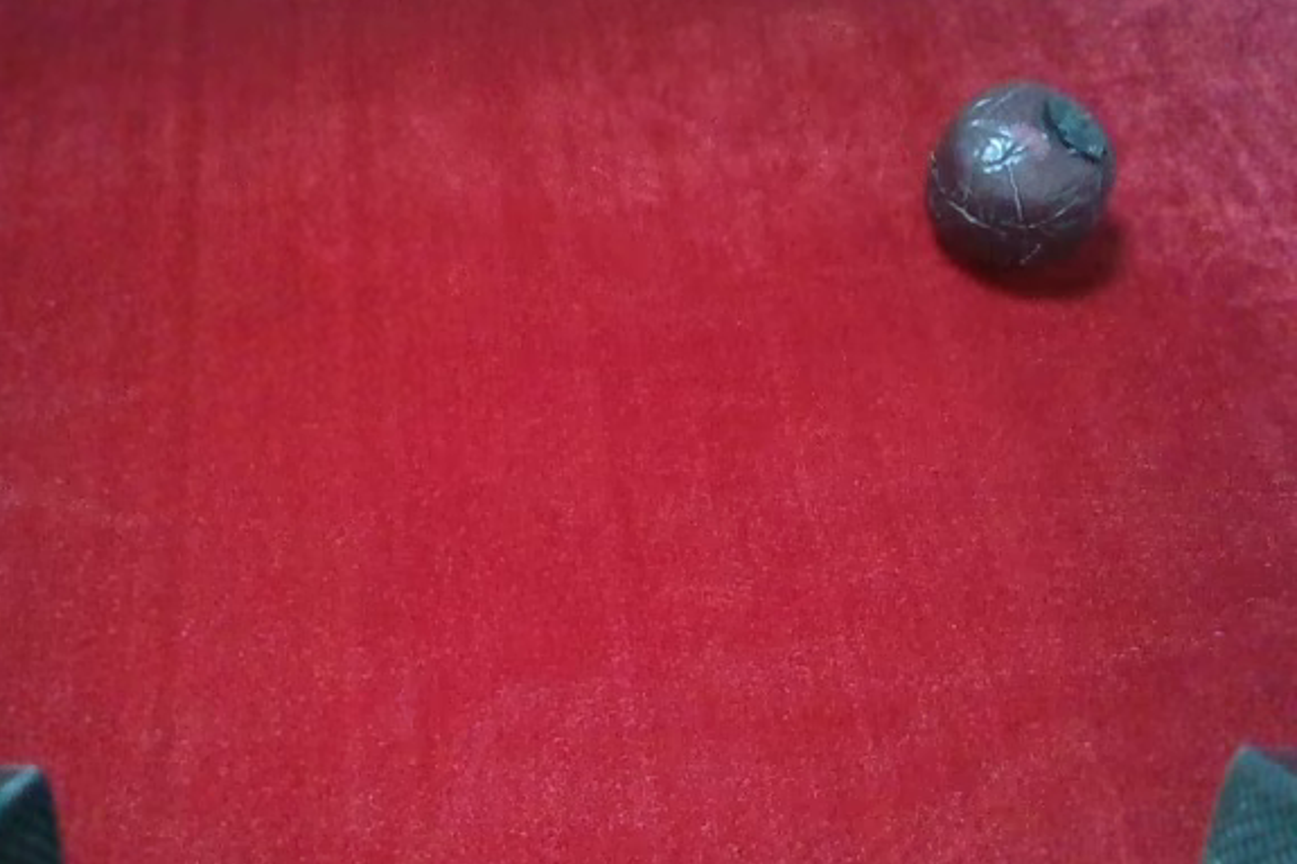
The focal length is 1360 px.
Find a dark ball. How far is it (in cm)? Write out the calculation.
Location: (1022, 168)
Endpoints: (943, 136), (1095, 225)
Size in the image = sqrt((1095 - 943)^2 + (225 - 136)^2) = 176 px
Actual size: about 5.7 cm
Distance = focal length * actual size / size in the image = 1360 * 5.7 / 176 = 44.0 cm
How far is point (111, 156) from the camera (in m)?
0.505
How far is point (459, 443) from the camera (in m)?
0.438
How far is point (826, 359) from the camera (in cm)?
45.6
